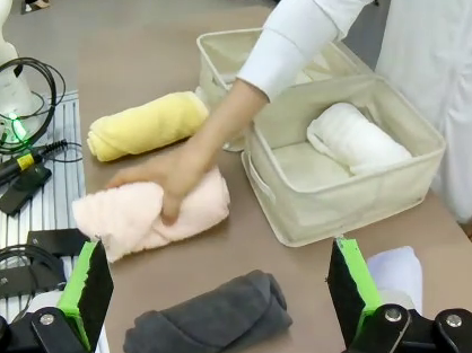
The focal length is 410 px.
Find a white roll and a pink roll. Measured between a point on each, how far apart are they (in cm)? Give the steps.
White roll: at (354, 138), depth ~ 67.9 cm
Pink roll: at (145, 214), depth ~ 57.0 cm
Gap in the image plane ~ 35.2 cm
Depth gap = 67.9 - 57.0 = 10.9 cm
Distance = sqrt(gap in the image plane**2 + depth gap**2) = sqrt(35.2**2 + 10.9**2) = 36.8 cm
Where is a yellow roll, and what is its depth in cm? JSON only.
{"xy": [145, 124], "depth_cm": 73.2}
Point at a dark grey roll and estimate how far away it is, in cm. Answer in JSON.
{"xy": [207, 320], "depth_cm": 45.6}
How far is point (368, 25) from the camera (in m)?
3.041
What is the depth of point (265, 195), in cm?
62.2
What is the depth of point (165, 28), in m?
1.146
